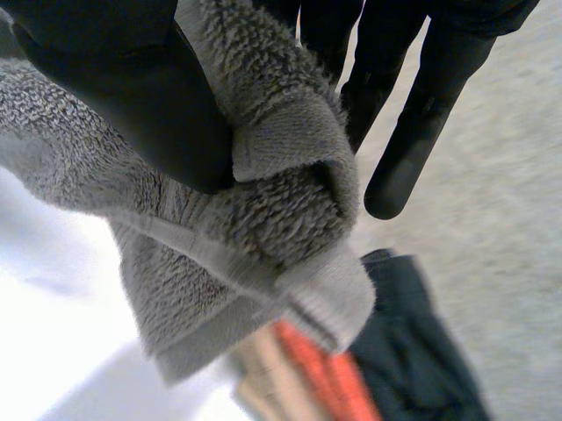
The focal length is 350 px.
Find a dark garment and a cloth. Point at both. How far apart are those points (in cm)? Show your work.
Dark garment: pixel (416, 374), depth ≈ 28.2 cm
Cloth: pixel (335, 377), depth ≈ 29.5 cm
Difference across the image ≈ 6.6 cm
Depth difference = 29.5 − 28.2 = 1.3 cm
Distance = √(difference across the image² + depth difference²) = √(6.6² + 1.3²) = 6.7 cm
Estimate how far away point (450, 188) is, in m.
0.620
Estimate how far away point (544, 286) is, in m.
0.595
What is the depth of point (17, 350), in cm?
26.7
